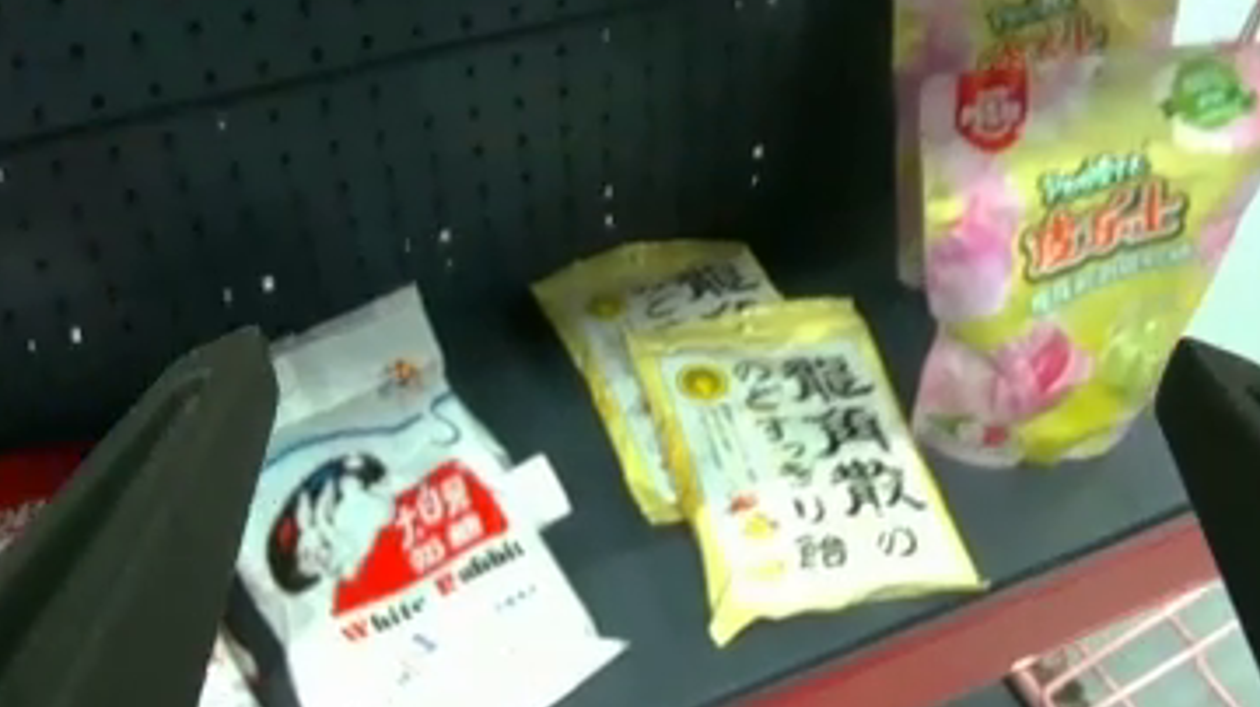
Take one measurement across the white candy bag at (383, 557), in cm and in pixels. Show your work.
True size ≈ 12.5 cm
Edges: (267, 619), (524, 484)
Apparent size = √((524 − 267)² + (619 − 484)²) = 290 px
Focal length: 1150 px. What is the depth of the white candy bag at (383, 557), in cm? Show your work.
Depth = focal length × true size ÷ apparent size = 1150 × 12.5 ÷ 290 = 49.6 cm
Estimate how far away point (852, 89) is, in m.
0.663
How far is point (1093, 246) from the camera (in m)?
0.522
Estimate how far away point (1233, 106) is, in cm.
50.5
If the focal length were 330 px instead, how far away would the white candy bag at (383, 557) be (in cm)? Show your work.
Depth = focal length × true size ÷ apparent size = 330 × 12.5 ÷ 290 = 14.2 cm
